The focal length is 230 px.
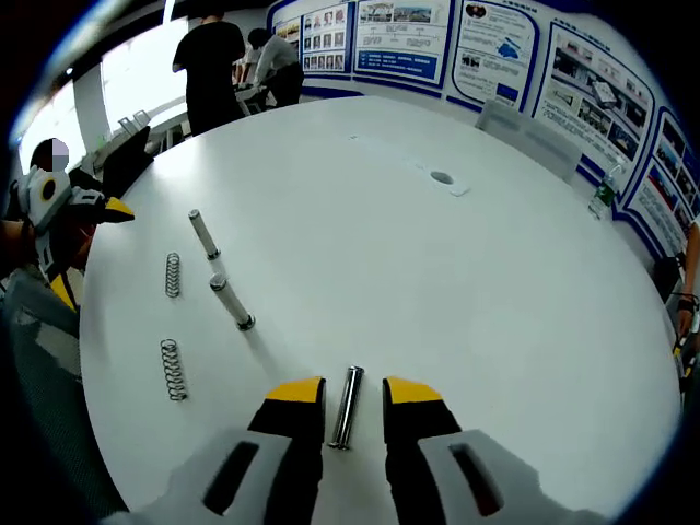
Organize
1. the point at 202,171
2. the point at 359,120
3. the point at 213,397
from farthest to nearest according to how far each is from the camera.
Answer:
the point at 359,120 → the point at 202,171 → the point at 213,397

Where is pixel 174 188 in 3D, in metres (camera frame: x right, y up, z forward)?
(-0.328, 0.149, 0.305)

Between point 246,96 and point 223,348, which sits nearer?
point 223,348

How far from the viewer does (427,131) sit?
0.515 metres

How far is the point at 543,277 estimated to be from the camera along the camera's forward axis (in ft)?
0.722

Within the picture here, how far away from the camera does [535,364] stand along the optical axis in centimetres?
15.3

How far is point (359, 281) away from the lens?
20.3cm

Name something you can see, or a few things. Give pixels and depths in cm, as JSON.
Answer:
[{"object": "short grey metal pin", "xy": [348, 408], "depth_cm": 13.1}]

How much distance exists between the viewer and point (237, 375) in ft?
0.468

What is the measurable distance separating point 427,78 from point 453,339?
2385mm

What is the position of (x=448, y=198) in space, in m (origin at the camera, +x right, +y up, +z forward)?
(0.136, 0.103, 0.301)

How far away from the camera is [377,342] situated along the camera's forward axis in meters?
0.168

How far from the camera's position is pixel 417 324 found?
17.9 cm

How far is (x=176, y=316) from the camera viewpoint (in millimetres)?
165

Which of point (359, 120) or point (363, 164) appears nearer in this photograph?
point (363, 164)

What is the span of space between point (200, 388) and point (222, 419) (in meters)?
0.030

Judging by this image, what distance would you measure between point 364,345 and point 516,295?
171mm

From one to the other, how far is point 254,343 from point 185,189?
32.0 centimetres
